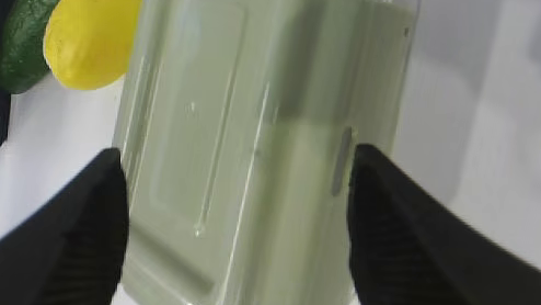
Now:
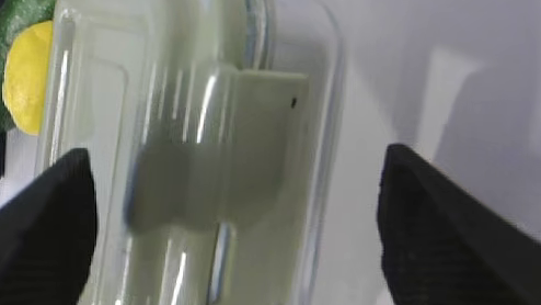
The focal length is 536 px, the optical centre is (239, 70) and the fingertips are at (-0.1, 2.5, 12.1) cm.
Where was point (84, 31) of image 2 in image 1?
out of view
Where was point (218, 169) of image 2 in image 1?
[351, 79]
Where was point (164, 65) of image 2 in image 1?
out of view
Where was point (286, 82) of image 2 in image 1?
[403, 12]
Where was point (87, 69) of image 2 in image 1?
[193, 9]
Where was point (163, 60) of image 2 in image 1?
out of view
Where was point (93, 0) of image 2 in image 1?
out of view
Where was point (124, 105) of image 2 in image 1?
[243, 36]
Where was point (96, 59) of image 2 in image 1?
out of view
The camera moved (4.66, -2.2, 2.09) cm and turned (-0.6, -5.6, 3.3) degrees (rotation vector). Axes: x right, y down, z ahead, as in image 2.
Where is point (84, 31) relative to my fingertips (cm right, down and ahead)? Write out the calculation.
Same point in image 1: out of view, so can't triangulate
Depth ≈ 16.1 cm
Right of the camera = (x − centre x) × depth / focal length = (84 − 239) × 16.1 / 536 = -4.7 cm
Down from the camera = (y − centre y) × depth / focal length = (31 − 70) × 16.1 / 536 = -1.2 cm
From the fingertips = (right, down, depth) − fingertips = (-4.7, -1.2, 16.1) − (-0.1, 2.5, 12.1) = (-4.6, -3.7, 4.0) cm
Between the fingers? no
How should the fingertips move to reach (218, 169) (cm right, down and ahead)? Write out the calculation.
Same point in image 1: (351, 79)
Lens distortion: small
Without the rotation = (351, 79) rotated by (0.6, 5.6, -3.3) degrees = (407, 65)
Parallax in x = 407 − 218 = 189 px
Pixels from centre = 407 − 239 = 168 px
Depth = (focal length × move right − pixels from centre × move ahead) / parallax = (536 × 4.66 − 168 × 2.09) / 189 = (2497.76 − 351.12) / 189 = 2146.64 / 189 = 11.4 cm
Right of the camera = (x − centre x) × depth / focal length = (218 − 239) × 11.4 / 536 = -0.4 cm
Down from the camera = (y − centre y) × depth / focal length = (169 − 70) × 11.4 / 536 = 2.1 cm
From the fingertips = (right, down, depth) − fingertips = (-0.4, 2.1, 11.4) − (-0.1, 2.5, 12.1) = (-0.3, -0.4, -0.7) cm
Between the fingers? yes
